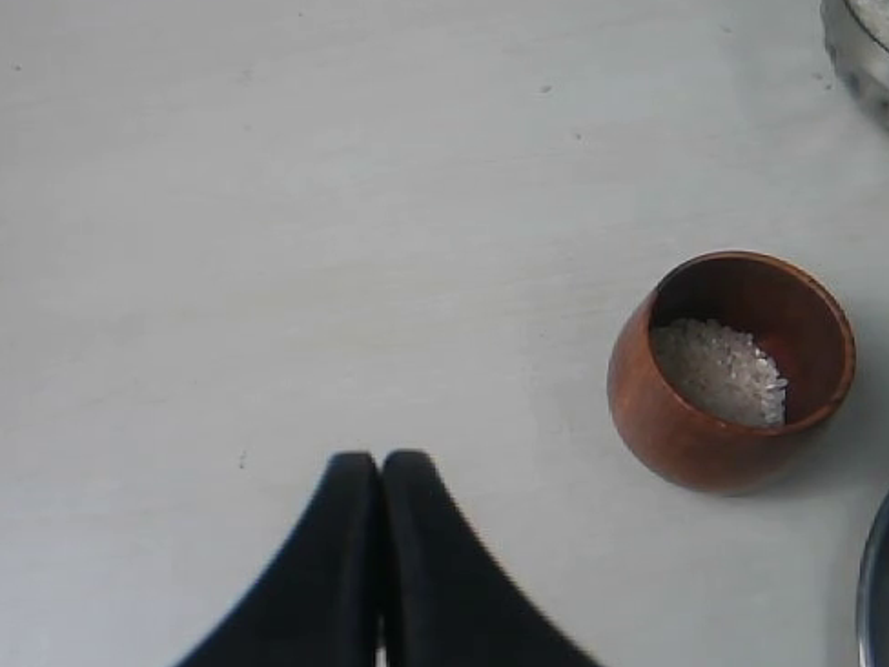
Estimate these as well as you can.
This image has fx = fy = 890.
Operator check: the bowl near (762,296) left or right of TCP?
right
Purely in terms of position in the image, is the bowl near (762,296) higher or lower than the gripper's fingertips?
higher
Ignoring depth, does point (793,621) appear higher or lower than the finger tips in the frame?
lower
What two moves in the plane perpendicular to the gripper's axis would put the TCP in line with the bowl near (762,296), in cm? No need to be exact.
right by 14 cm; down by 5 cm
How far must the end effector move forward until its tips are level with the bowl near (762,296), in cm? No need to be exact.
20 cm
